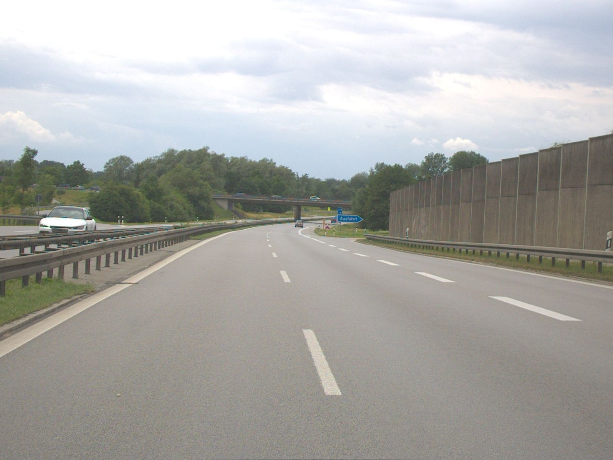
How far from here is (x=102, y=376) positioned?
1231cm

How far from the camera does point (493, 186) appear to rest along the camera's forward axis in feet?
217

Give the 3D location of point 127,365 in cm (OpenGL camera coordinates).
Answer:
(-180, -135, -1318)

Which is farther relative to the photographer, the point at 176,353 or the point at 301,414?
the point at 176,353

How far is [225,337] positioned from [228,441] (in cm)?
743

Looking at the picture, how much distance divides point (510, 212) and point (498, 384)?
161 feet

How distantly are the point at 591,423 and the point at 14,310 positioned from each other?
9875 millimetres

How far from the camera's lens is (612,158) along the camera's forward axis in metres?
43.1

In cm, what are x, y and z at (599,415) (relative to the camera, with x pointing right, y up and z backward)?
(229, -144, -1029)

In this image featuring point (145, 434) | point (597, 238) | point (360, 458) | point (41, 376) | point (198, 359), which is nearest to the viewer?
point (360, 458)

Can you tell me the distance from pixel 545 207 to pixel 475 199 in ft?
60.0

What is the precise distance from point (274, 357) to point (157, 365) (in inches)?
56.1

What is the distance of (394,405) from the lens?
10.7m

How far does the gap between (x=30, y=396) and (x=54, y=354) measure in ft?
10.5

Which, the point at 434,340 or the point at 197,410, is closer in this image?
the point at 197,410

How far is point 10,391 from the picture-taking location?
440 inches

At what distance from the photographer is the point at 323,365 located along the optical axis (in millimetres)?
13316

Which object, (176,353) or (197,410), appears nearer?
(197,410)

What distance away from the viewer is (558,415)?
33.7 feet

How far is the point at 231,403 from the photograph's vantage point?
1072 centimetres

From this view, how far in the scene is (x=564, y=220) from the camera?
49.6m

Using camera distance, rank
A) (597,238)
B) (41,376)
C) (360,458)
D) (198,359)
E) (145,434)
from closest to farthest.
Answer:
1. (360,458)
2. (145,434)
3. (41,376)
4. (198,359)
5. (597,238)

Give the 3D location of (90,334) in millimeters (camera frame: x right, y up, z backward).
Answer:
(-2709, -1295, -16434)
